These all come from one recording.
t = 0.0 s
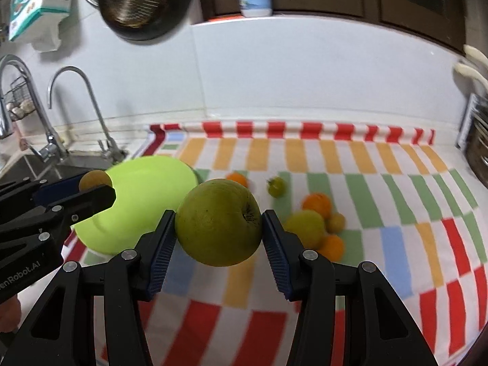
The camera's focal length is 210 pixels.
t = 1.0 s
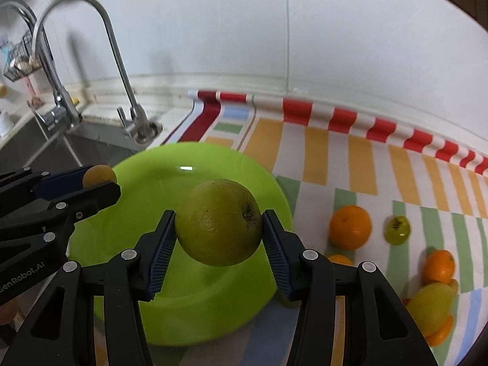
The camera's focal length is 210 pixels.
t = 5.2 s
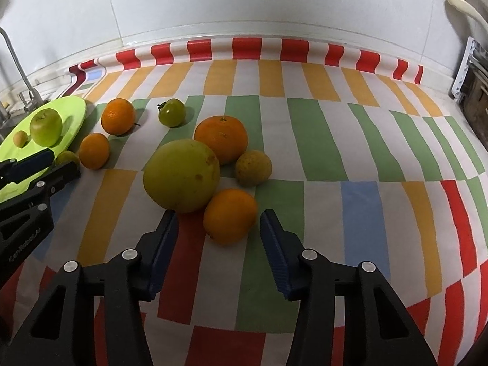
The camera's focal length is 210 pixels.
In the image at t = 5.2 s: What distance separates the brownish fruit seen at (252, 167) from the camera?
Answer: Estimated at 14.3 centimeters.
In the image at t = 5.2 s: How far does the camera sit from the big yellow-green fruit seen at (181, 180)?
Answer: That's 11.7 centimeters.
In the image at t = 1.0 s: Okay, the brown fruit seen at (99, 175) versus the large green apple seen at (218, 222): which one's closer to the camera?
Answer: the large green apple
